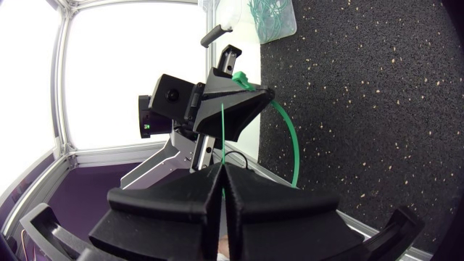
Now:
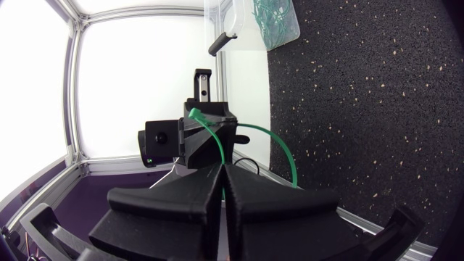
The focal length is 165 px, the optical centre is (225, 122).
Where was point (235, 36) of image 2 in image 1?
[231, 30]
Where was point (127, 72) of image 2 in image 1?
[115, 61]
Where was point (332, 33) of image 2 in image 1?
[330, 33]
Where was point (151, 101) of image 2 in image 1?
[139, 90]
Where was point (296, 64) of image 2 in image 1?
[290, 60]
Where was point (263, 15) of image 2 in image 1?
[259, 8]
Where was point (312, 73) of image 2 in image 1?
[307, 71]
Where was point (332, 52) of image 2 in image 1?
[329, 52]
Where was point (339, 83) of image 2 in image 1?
[334, 83]
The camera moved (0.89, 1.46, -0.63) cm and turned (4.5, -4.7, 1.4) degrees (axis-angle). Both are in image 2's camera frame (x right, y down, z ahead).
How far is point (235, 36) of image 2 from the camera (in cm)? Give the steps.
In image 1: (231, 30)
Lens distortion: too large to triangulate
Estimated depth ≈ 25.9 cm
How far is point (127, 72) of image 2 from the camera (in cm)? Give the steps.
In image 1: (115, 61)
Lens distortion: too large to triangulate
Estimated depth ≈ 63.8 cm
